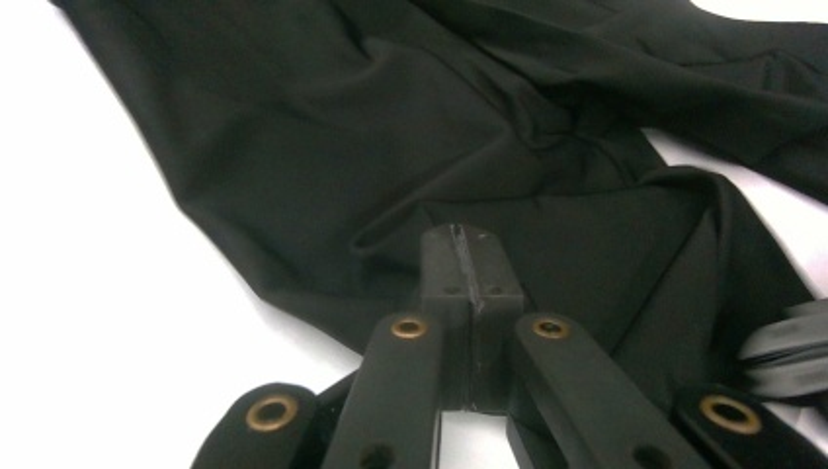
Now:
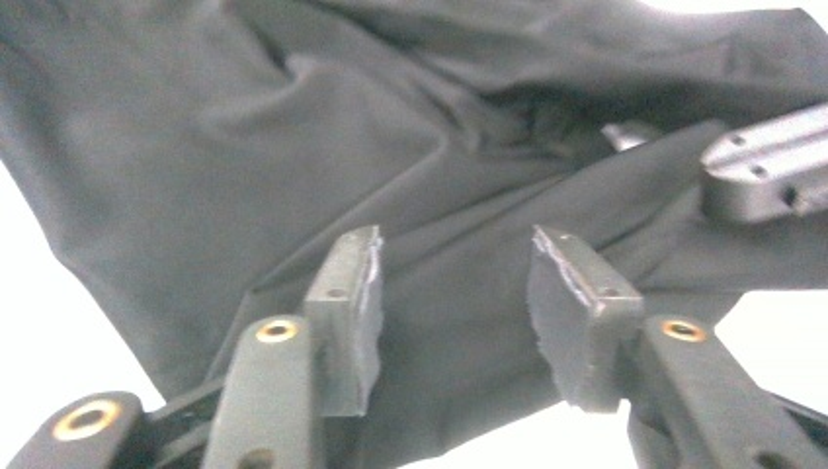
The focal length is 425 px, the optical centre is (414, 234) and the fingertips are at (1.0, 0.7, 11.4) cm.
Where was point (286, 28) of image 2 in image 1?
[364, 12]
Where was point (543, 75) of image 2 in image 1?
[601, 75]
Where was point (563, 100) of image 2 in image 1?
[609, 100]
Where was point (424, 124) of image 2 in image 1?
[486, 110]
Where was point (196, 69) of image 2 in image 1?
[285, 45]
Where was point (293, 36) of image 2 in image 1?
[370, 20]
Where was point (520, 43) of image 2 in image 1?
[584, 44]
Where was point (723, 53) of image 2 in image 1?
[763, 67]
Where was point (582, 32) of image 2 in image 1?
[633, 37]
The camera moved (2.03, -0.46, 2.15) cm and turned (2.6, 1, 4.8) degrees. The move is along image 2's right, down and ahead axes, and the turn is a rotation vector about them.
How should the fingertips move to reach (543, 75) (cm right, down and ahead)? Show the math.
In image 1: (601, 75)
Lens distortion: small
Corrected for the turn = (601, 75) rotated by (-2.6, -1, -4.8) degrees = (576, 83)
Disparity in x = 576 - 543 = 33 px
Pixels from centre = 576 - 414 = 162 px
Depth = (focal length × move right - pixels from centre × move ahead) / disparity = (425 × 2.03 - 162 × 2.15) / 33 = (862.75 - 348.3) / 33 = 514.45 / 33 = 15.6 cm
Right of the camera = (x - centre x) × depth / focal length = (543 - 414) × 15.6 / 425 = 4.7 cm
Down from the camera = (y - centre y) × depth / focal length = (75 - 234) × 15.6 / 425 = -5.8 cm
From the fingertips = (right, down, depth) - fingertips = (4.7, -5.8, 15.6) - (1.0, 0.7, 11.4) = (3.7, -6.5, 4.2) cm
Between the fingers? no
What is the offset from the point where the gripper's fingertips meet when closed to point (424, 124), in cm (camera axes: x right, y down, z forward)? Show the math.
In image 1: (486, 110)
Lens distortion: small
Corrected for the turn = (486, 110) rotated by (-2.6, -1, -4.8) degrees = (468, 126)
Disparity in x = 468 - 424 = 44 px
Pixels from centre = 468 - 414 = 54 px
Depth = (focal length × move right - pixels from centre × move ahead) / disparity = (425 × 2.03 - 54 × 2.15) / 44 = (862.75 - 116.1) / 44 = 746.65 / 44 = 17.0 cm
Right of the camera = (x - centre x) × depth / focal length = (424 - 414) × 17.0 / 425 = 0.4 cm
Down from the camera = (y - centre y) × depth / focal length = (124 - 234) × 17.0 / 425 = -4.4 cm
From the fingertips = (right, down, depth) - fingertips = (0.4, -4.4, 17.0) - (1.0, 0.7, 11.4) = (-0.6, -5.1, 5.6) cm
Between the fingers? no
